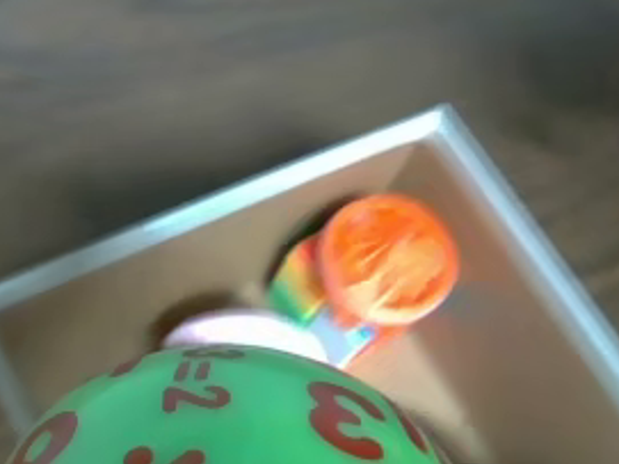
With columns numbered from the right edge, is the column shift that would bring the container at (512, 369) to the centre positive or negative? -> positive
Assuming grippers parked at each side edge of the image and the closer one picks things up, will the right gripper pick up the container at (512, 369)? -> yes
